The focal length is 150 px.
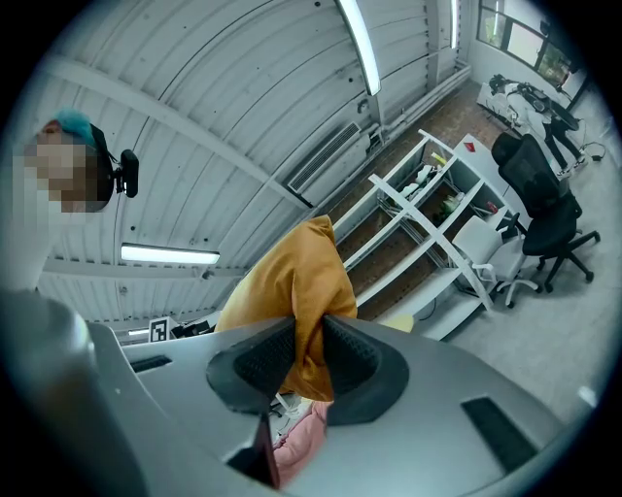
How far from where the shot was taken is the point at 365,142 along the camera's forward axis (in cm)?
179.7

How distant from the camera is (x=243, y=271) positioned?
3104 millimetres

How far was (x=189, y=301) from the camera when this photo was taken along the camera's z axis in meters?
2.635

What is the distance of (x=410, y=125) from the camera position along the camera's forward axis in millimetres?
1891

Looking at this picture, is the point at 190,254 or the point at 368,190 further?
the point at 368,190

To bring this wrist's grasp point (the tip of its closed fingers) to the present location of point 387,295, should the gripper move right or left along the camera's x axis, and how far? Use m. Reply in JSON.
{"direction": "right", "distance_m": 1.077}

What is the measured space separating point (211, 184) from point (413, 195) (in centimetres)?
224.1

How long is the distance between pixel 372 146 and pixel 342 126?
600mm

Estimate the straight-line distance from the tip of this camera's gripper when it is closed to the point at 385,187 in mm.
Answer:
1754

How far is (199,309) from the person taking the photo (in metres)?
3.236

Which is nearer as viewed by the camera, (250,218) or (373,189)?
(373,189)

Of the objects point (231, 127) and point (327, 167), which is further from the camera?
point (327, 167)

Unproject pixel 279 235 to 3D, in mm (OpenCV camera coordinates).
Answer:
(-662, -209, 2995)

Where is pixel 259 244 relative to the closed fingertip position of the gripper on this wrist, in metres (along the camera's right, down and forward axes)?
(-1.026, -0.079, 2.699)

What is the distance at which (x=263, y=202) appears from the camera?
208.6 cm

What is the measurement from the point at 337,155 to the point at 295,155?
1.980 feet

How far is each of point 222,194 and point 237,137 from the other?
0.693 metres

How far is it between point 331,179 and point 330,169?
0.187 m

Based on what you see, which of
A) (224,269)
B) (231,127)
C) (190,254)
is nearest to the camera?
(231,127)

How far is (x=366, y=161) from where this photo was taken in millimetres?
2117

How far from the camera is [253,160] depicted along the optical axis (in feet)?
4.890

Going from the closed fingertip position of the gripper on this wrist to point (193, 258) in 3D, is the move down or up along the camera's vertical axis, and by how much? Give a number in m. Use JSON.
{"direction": "down", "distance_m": 0.110}

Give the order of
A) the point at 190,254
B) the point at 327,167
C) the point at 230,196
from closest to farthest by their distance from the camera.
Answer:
the point at 190,254, the point at 230,196, the point at 327,167

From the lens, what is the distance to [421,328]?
142.5cm

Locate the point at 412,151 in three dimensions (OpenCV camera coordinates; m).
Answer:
(1.198, -1.111, 1.366)

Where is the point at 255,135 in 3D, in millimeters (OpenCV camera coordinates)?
(-588, -1152, 1271)

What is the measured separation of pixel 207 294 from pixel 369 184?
410.2 centimetres
